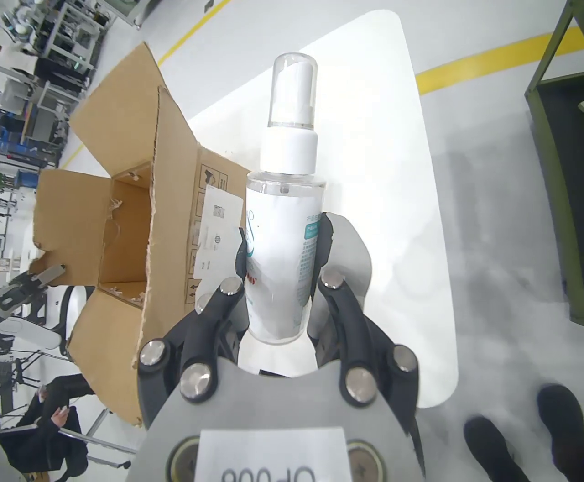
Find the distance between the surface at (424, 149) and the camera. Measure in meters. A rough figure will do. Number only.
0.28
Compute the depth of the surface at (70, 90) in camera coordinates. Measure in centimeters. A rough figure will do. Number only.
368
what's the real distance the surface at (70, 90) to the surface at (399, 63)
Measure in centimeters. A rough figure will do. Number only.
580
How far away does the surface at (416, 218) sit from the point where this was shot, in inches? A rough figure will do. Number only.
11
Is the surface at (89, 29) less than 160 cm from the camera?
nope
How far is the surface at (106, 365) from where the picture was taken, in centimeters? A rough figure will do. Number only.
28
